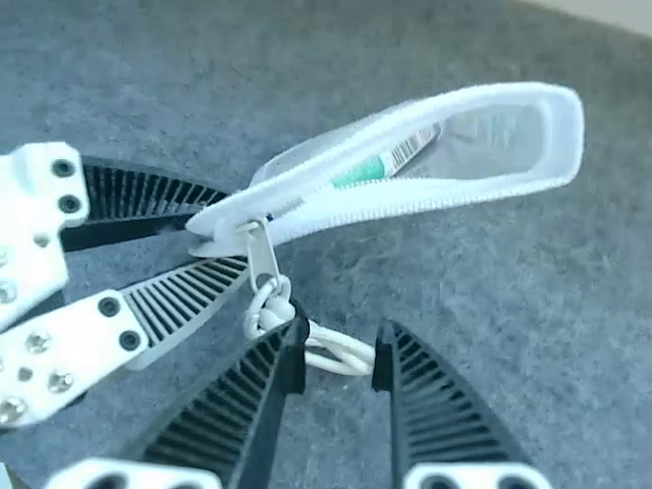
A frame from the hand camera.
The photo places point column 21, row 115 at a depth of 14.1 inches.
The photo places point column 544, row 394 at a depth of 9.5 inches.
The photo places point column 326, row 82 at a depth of 14.3 inches.
